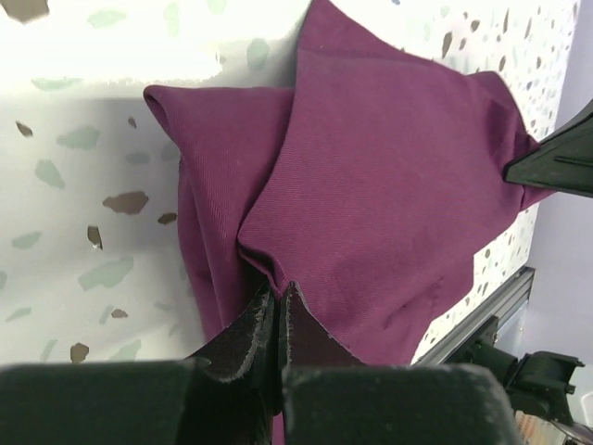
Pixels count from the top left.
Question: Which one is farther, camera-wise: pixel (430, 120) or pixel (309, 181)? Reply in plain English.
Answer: In terms of distance to the camera, between pixel (430, 120) and pixel (309, 181) the larger belongs to pixel (430, 120).

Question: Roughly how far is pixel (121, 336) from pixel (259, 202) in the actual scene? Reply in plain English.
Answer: A string stretched from pixel (121, 336) to pixel (259, 202) would measure 113 mm.

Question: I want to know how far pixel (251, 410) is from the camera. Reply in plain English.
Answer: Pixel (251, 410) appears at a camera distance of 54 mm.

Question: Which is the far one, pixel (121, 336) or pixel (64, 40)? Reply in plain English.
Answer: Of the two, pixel (121, 336) and pixel (64, 40), the farther is pixel (121, 336).

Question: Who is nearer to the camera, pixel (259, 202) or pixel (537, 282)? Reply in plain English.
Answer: Comparing pixel (259, 202) with pixel (537, 282), the nearer to the camera is pixel (259, 202).

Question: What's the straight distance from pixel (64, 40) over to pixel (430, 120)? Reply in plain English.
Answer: Pixel (430, 120) lies at a distance from pixel (64, 40) of about 201 mm.

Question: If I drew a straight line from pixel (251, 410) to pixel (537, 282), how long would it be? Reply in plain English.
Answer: Pixel (251, 410) and pixel (537, 282) sit about 873 mm from each other.

